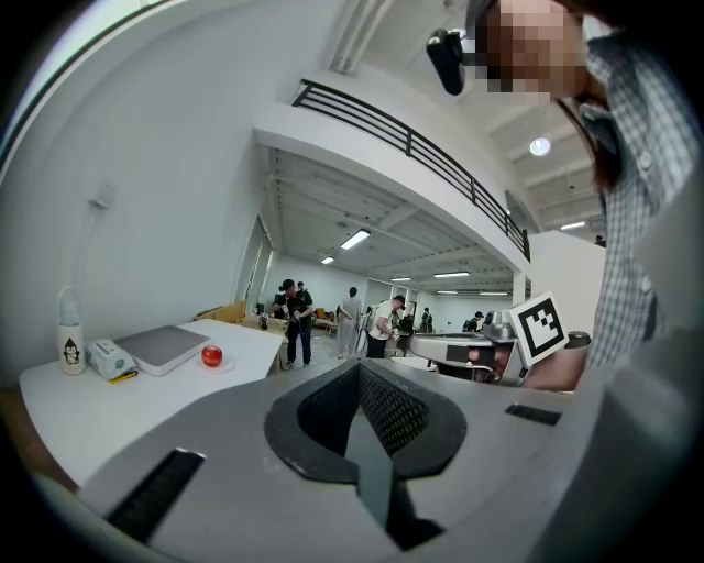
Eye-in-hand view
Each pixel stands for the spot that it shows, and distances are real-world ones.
What's the spatial distance between the point at <375, 280> and the point at <376, 132>?
Around 389 cm
At which pixel can you see a small pale saucer, and how far away, in centimetres? Write "n/a" for anything that's not in the picture.
<221, 367>, 47 cm
